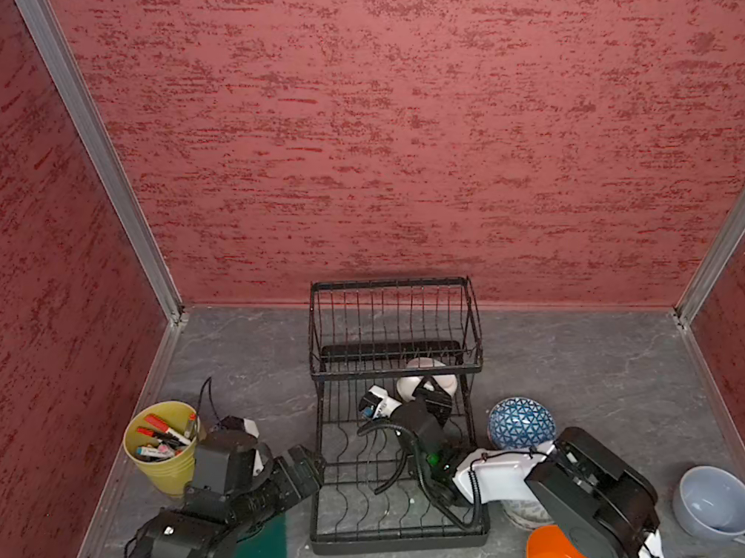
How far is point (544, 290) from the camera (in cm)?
123.5
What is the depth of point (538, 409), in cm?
96.1
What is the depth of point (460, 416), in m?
1.025
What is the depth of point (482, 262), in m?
1.170
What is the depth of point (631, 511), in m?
0.565
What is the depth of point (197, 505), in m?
0.583
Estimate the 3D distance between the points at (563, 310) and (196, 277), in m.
0.851
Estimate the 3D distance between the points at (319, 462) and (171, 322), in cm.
70.5
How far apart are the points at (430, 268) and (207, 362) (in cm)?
51.9
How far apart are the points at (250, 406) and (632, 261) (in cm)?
86.6
